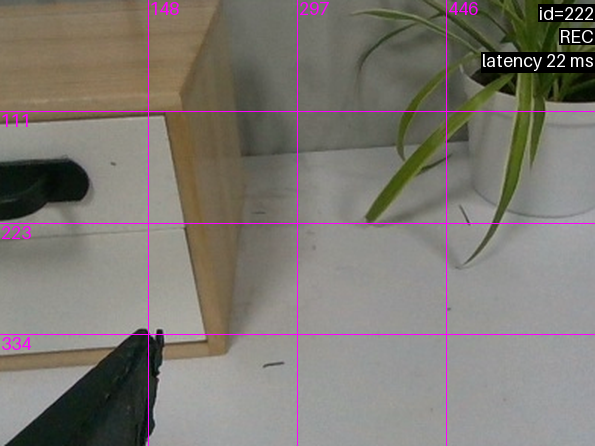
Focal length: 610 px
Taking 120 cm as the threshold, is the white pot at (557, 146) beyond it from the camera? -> Nope
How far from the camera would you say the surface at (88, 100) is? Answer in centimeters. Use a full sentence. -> Along the camera's viewing axis, the surface at (88, 100) is 35.2 cm out.
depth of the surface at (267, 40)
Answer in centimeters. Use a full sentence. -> Measured from the camera, the surface at (267, 40) is 64.7 cm away.
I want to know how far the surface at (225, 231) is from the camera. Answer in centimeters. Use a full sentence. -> The depth at the surface at (225, 231) is 49.3 cm.
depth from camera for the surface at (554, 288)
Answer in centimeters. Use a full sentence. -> The surface at (554, 288) appears at a camera distance of 50.7 cm.
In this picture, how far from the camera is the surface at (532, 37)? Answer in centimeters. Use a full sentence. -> Relative to the camera, the surface at (532, 37) sits at a depth of 53.1 cm.
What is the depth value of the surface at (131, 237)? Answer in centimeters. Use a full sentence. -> From the lens, the surface at (131, 237) is about 40.4 cm away.
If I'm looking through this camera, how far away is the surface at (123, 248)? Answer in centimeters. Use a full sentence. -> The z-distance from the camera to the surface at (123, 248) is 40.9 cm.
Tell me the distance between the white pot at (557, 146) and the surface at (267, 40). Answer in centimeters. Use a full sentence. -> The estimated distance from the surface at (267, 40) to the white pot at (557, 146) is 31.8 cm.
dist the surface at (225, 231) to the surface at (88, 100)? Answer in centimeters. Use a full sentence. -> The estimated distance from the surface at (88, 100) to the surface at (225, 231) is 17.2 cm.
